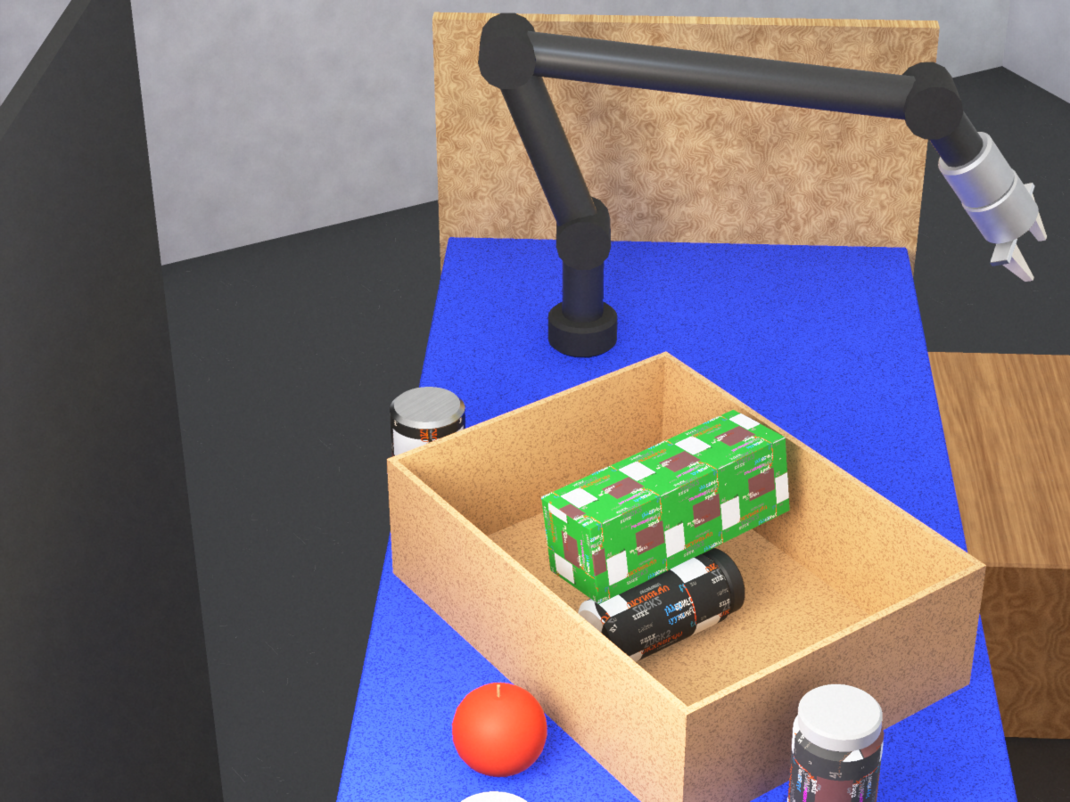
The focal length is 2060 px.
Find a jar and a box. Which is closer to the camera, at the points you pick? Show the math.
Jar: pixel (836, 747), depth ≈ 145.5 cm
Box: pixel (665, 505), depth ≈ 166.3 cm
Comparison: 145.5 < 166.3
Answer: jar
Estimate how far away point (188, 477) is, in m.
3.594
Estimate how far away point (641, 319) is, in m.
2.171
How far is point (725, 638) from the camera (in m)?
1.718
